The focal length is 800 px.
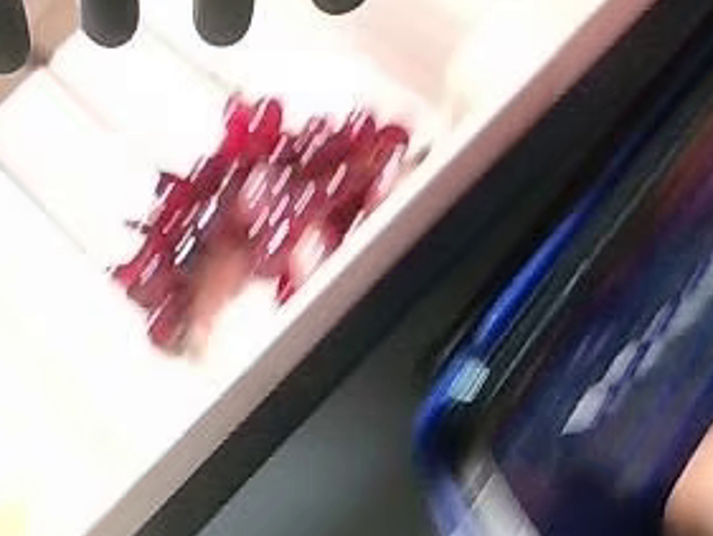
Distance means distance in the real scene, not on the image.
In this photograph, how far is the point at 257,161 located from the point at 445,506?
0.674ft

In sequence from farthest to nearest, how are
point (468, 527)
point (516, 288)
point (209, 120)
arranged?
point (209, 120), point (516, 288), point (468, 527)

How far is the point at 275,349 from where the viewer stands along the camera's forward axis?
0.322 m

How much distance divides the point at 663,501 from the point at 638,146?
17.9 centimetres

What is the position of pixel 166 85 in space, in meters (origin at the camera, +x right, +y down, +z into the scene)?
(-0.131, -0.127, 0.548)

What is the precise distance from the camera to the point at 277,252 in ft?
1.395

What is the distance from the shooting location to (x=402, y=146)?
0.447 metres

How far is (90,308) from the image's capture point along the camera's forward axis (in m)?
0.483

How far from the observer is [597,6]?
37.4 cm

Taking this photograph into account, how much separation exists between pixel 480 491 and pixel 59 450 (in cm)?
24.4

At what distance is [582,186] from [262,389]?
0.183 m

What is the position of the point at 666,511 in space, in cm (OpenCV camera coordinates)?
(14.8, 12.1, 45.1)

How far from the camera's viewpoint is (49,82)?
556mm

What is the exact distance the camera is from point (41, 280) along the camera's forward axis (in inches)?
19.40

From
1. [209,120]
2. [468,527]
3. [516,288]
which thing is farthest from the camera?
[209,120]

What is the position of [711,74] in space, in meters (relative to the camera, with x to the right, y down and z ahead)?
(0.161, -0.091, 0.430)

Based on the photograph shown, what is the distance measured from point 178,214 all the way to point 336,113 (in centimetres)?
13.6

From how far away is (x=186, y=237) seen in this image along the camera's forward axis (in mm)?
449

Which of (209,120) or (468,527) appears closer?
(468,527)

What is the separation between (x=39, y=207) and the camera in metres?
0.515

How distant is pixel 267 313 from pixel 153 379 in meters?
0.078
